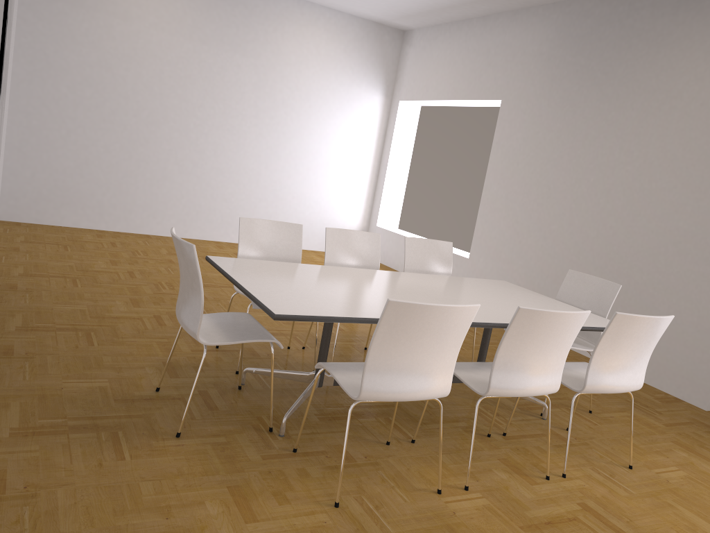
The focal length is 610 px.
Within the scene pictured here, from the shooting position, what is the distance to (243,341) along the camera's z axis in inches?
119

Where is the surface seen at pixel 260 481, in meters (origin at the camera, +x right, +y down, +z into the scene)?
(-0.41, 1.00, 2.69)

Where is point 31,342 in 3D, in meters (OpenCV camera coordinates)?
(-2.00, 0.55, 3.79)

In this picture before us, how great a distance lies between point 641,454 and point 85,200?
269 inches

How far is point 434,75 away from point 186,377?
6.20 metres

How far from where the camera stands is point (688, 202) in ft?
16.9

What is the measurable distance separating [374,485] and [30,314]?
9.33 ft

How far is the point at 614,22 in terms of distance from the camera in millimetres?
5965

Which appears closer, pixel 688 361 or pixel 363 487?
pixel 363 487

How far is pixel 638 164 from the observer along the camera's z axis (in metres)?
5.60

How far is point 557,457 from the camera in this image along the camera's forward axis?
11.5 ft

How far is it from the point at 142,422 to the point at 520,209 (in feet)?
16.4

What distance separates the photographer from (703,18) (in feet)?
17.0

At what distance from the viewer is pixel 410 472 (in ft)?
9.89

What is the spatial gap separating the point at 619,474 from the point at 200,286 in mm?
2502

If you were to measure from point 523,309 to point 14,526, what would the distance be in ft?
7.10

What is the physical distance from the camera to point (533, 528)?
8.88 ft

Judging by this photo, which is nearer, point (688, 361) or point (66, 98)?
point (688, 361)

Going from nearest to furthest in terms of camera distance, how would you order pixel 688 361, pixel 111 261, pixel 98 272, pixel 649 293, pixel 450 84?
pixel 688 361, pixel 649 293, pixel 98 272, pixel 111 261, pixel 450 84

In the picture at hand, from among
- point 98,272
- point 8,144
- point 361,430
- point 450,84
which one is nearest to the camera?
point 361,430

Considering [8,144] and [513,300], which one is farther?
[8,144]

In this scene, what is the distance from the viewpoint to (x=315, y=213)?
30.5ft

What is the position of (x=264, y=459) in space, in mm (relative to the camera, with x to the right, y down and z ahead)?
(-424, 965, 2881)
